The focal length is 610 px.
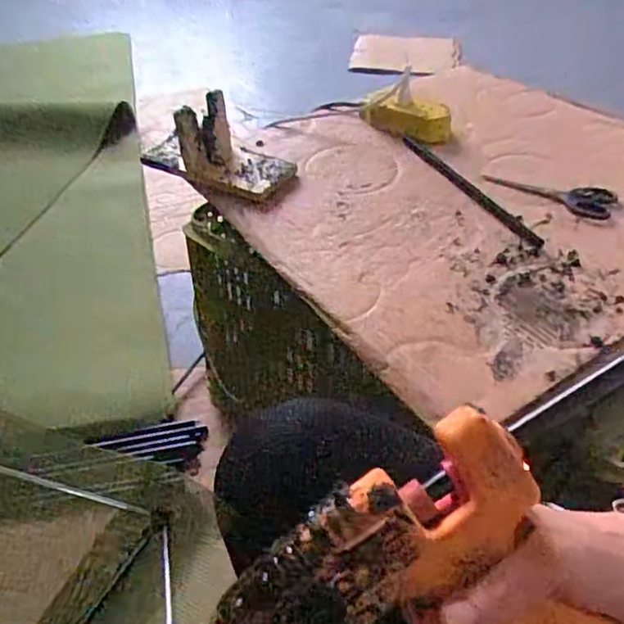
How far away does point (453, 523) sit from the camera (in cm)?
27.1

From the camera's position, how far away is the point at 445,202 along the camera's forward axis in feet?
2.343

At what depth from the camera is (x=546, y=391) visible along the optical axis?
50.8 cm

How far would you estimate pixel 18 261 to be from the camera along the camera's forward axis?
1158 mm

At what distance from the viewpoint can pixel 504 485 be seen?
27.0 cm

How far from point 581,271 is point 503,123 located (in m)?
0.327

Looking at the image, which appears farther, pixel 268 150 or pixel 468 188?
pixel 268 150

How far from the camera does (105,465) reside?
2.702 ft

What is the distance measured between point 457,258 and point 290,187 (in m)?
0.227

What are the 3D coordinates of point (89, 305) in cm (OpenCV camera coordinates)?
(-44.6, -1.2, 122.3)

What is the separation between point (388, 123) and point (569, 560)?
0.660 meters

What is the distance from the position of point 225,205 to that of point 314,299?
20.3 centimetres

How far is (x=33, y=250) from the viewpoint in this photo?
1.170 m

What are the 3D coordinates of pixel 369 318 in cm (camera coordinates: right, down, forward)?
(5.5, 0.6, 58.1)

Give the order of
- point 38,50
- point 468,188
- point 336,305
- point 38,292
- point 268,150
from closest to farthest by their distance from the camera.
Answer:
point 336,305 → point 468,188 → point 268,150 → point 38,292 → point 38,50

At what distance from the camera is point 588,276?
24.27 inches

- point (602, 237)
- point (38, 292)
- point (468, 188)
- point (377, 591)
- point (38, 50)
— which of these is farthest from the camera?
point (38, 50)

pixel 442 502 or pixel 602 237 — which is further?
pixel 602 237

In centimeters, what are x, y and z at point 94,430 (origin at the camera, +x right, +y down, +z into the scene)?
(-30.1, 16.4, 84.5)

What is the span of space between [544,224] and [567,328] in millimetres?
159

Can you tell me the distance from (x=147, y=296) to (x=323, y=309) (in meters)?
0.767

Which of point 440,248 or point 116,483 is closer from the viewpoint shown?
point 440,248

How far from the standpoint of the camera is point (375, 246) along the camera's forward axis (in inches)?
26.21
